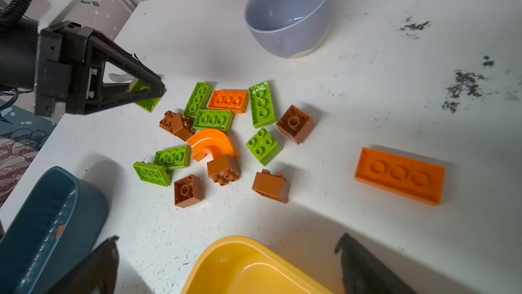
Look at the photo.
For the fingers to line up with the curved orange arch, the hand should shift 0.027 m left.
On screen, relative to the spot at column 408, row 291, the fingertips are higher.
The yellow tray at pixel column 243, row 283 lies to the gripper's right.
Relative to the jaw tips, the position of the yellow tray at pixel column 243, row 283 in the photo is lower.
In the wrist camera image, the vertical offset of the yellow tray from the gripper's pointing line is 0.160 m down.
